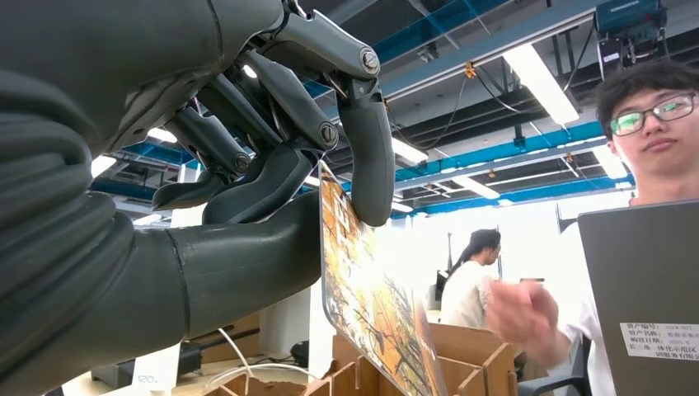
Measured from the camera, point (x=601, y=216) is 26.6 centimeters away.
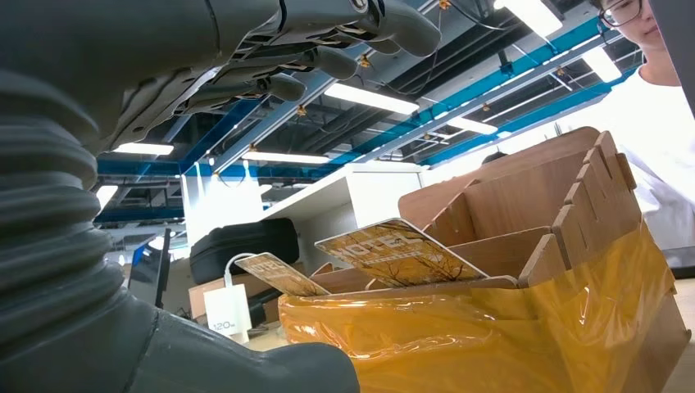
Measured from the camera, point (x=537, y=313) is 11.3 centimeters away.
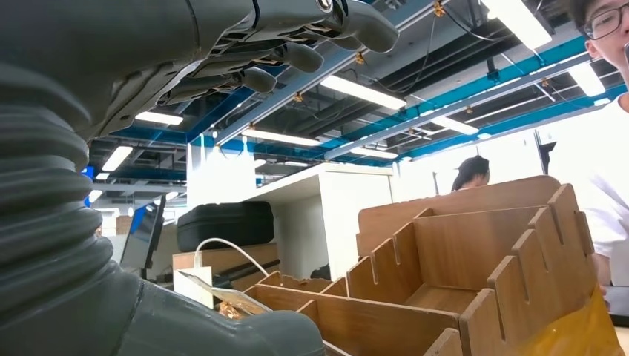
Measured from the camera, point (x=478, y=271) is 20.5 centimeters away.
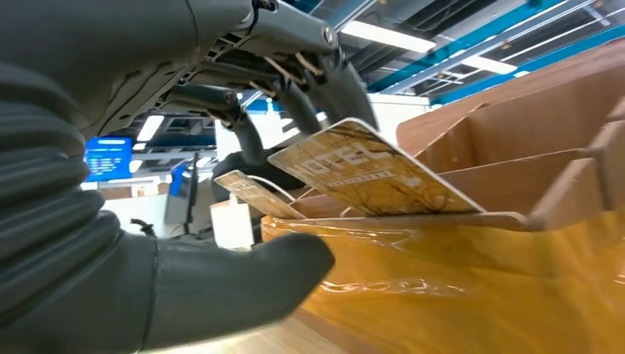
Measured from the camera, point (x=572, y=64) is 17.7 centimeters away.
